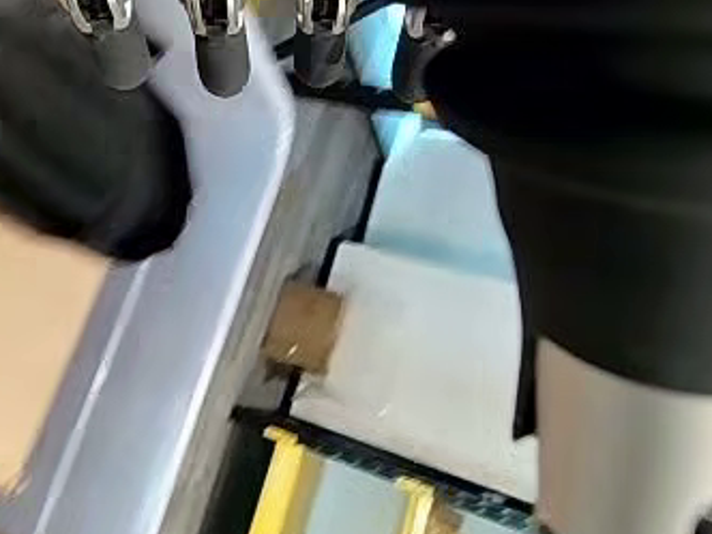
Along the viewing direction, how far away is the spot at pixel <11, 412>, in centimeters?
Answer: Somewhere near 38.1 centimeters.
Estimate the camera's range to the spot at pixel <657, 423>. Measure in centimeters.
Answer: That's 7.4 centimeters.
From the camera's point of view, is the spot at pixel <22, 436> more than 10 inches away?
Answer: Yes.
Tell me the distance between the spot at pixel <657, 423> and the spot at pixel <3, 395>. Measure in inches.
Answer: 15.1 inches or so.
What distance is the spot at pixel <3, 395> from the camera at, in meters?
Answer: Its depth is about 0.371 meters.
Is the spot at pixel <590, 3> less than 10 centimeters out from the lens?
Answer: Yes.
